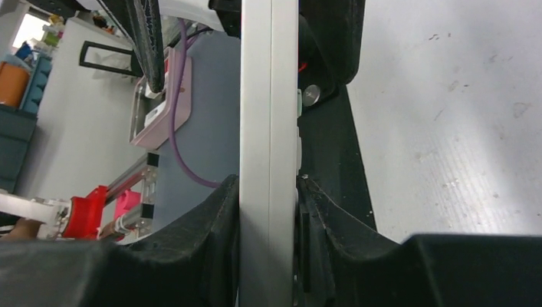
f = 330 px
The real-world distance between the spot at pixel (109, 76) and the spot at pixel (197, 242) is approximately 10.3 ft.
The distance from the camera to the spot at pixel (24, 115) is 7.5 ft.
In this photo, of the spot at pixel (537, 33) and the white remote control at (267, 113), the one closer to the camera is the white remote control at (267, 113).
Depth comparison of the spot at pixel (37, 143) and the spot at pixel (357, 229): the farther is the spot at pixel (37, 143).
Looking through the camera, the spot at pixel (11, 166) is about 7.1 ft away.
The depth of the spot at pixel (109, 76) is 9.2 ft.
